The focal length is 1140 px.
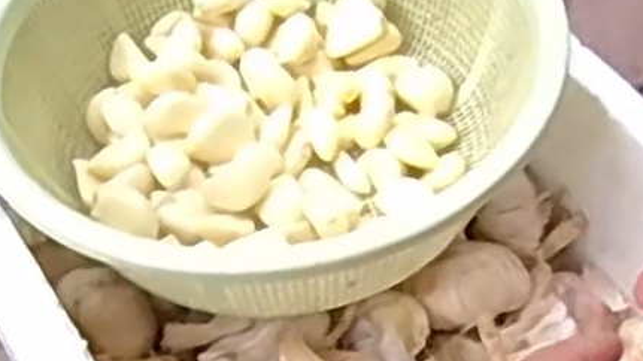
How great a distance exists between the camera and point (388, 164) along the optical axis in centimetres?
53.9

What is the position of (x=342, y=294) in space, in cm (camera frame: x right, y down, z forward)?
(0.9, 4.7, 46.9)

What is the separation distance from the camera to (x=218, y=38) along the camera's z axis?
59.1 cm

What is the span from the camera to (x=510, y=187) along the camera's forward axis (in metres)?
0.561

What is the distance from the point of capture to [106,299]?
529mm

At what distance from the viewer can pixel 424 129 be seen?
55.2 cm

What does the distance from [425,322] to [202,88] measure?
0.160 metres

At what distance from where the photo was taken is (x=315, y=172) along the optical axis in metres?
0.543

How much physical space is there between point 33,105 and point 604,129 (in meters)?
0.264

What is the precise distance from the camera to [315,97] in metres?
0.578

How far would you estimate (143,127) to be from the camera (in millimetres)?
546

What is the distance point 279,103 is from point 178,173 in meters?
0.070

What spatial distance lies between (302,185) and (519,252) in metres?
0.116

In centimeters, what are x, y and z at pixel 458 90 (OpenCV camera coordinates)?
(6.9, -4.5, 57.1)

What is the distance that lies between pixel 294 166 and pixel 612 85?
0.492 ft

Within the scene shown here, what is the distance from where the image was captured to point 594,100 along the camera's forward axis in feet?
1.673

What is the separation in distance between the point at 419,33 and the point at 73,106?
181mm

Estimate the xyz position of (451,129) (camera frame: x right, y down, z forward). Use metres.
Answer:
(0.064, -0.025, 0.560)
